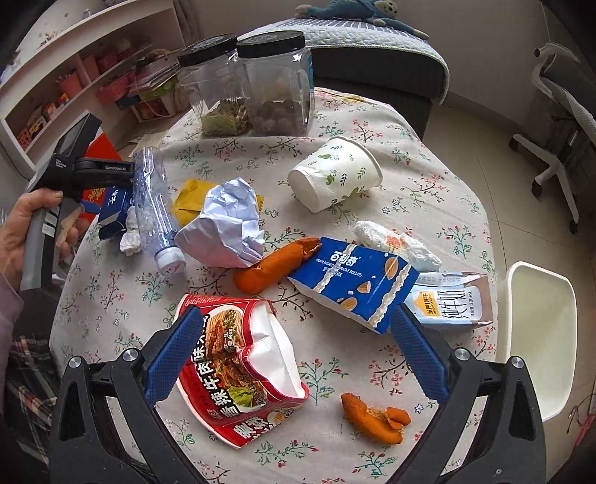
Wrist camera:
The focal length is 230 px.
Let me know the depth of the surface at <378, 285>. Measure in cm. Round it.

15 cm

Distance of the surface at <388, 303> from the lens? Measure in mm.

145 mm

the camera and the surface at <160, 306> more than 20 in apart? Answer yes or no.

No

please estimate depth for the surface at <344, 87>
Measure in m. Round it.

0.48 m

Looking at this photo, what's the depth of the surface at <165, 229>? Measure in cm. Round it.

20 cm

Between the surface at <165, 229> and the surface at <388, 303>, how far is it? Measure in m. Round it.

0.21 m

